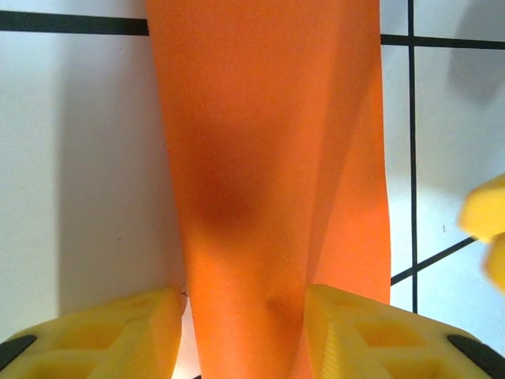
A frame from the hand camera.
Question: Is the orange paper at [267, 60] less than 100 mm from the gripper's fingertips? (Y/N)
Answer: Y.

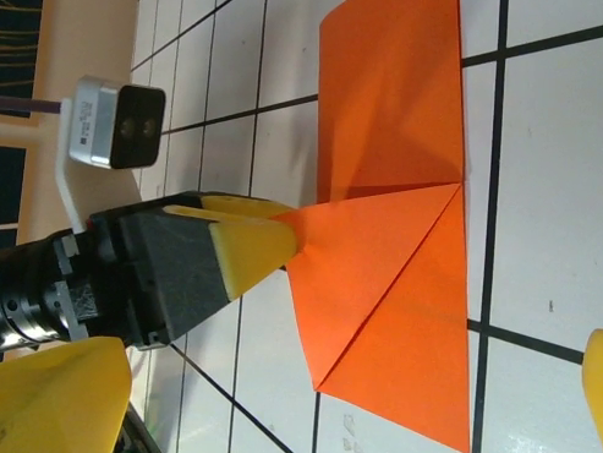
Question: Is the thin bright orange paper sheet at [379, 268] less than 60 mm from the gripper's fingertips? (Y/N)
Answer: N.

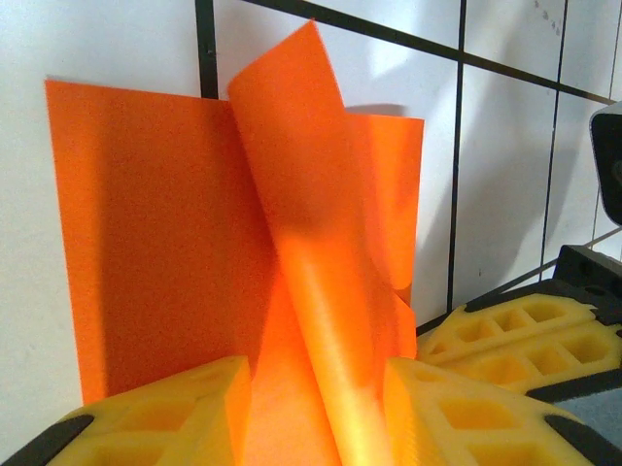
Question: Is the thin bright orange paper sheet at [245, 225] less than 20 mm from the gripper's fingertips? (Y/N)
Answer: N.

